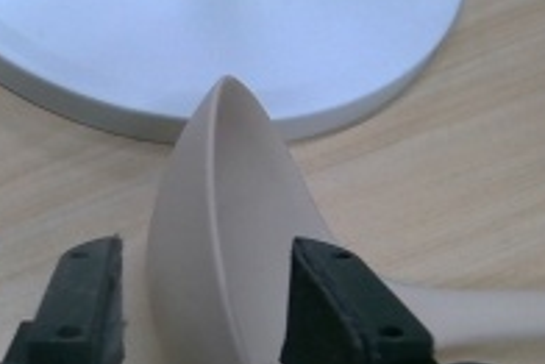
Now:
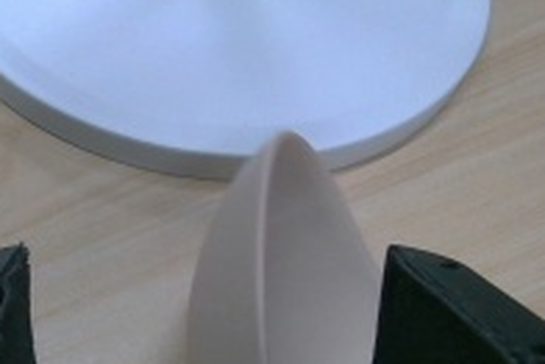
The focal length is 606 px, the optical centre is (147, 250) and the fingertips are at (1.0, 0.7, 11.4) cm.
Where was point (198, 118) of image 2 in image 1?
[168, 83]
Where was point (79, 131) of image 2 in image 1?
[46, 93]
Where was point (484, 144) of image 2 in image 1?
[454, 117]
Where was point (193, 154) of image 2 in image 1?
[162, 118]
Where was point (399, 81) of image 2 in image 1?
[369, 52]
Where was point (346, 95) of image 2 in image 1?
[316, 64]
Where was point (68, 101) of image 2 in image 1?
[37, 63]
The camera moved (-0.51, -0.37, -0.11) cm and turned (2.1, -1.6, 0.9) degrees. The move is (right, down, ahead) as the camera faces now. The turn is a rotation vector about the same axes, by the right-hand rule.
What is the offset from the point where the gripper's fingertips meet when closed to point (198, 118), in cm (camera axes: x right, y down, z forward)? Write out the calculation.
Match in image 1: (168, 83)
Lens distortion: small
With the camera's turn undone = (168, 83) rotated by (-2.1, 1.6, -0.9) degrees = (182, 106)
Parallax in x = 182 - 198 = -16 px
Pixels from centre = 182 - 147 = 35 px
Depth = (focal length * move right - pixels from centre * move ahead) / parallax = (606 * (-0.51) - 35 * (-0.11)) / (-16) = (-309.06 - (-3.85)) / (-16) = -305.21 / (-16) = 19.1 cm
Right of the camera = (x - centre x) * depth / focal length = (198 - 147) * 19.1 / 606 = 1.6 cm
Down from the camera = (y - centre y) * depth / focal length = (118 - 250) * 19.1 / 606 = -4.2 cm
From the fingertips = (right, down, depth) - fingertips = (1.6, -4.2, 19.1) - (1.0, 0.7, 11.4) = (0.6, -4.9, 7.7) cm
Would the fingertips close on that exact spot? no
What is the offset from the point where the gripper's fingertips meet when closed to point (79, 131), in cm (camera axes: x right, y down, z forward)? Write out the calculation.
Match in image 1: (46, 93)
Lens distortion: small
With the camera's turn undone = (46, 93) rotated by (-2.1, 1.6, -0.9) degrees = (62, 119)
Parallax in x = 62 - 79 = -17 px
Pixels from centre = 62 - 147 = -85 px
Depth = (focal length * move right - pixels from centre * move ahead) / parallax = (606 * (-0.51) - (-85) * (-0.11)) / (-17) = (-309.06 - 9.35) / (-17) = -318.41 / (-17) = 18.7 cm
Right of the camera = (x - centre x) * depth / focal length = (79 - 147) * 18.7 / 606 = -2.1 cm
Down from the camera = (y - centre y) * depth / focal length = (131 - 250) * 18.7 / 606 = -3.7 cm
From the fingertips = (right, down, depth) - fingertips = (-2.1, -3.7, 18.7) - (1.0, 0.7, 11.4) = (-3.1, -4.4, 7.3) cm
Would the fingertips close on that exact spot? no
